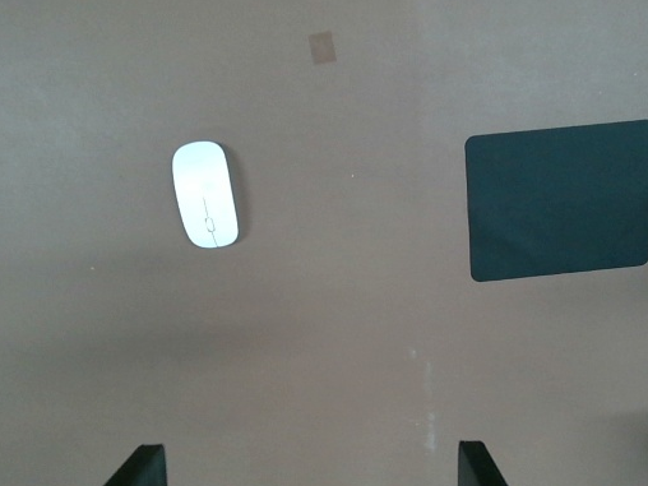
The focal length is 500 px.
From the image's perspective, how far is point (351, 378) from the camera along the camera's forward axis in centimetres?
58.1

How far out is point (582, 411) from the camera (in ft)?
1.918

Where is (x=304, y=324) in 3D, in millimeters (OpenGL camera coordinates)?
(-22, -94, -569)

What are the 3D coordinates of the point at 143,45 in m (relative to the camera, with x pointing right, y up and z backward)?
(-0.182, 0.199, -0.514)

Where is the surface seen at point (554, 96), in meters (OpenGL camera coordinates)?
(0.242, 0.154, -0.514)

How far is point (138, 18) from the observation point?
0.509 metres

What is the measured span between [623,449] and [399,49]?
556 mm

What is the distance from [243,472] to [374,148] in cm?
42.4

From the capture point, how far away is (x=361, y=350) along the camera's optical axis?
22.58 inches

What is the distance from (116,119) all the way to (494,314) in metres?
0.466

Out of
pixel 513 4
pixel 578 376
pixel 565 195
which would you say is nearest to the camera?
pixel 513 4

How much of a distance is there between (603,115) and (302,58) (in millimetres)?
324

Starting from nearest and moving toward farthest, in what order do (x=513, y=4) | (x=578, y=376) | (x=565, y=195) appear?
(x=513, y=4) < (x=565, y=195) < (x=578, y=376)

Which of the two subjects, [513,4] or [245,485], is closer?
[513,4]

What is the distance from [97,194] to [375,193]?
30.0 cm

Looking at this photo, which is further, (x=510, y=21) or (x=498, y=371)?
(x=498, y=371)

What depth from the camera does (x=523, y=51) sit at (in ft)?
1.662

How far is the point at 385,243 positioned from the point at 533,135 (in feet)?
0.639

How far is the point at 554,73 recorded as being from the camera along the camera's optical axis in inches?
20.07

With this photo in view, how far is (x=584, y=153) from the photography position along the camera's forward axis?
0.525m

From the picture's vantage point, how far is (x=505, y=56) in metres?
0.508

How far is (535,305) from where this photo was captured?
55.9 cm

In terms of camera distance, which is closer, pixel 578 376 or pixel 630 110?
pixel 630 110
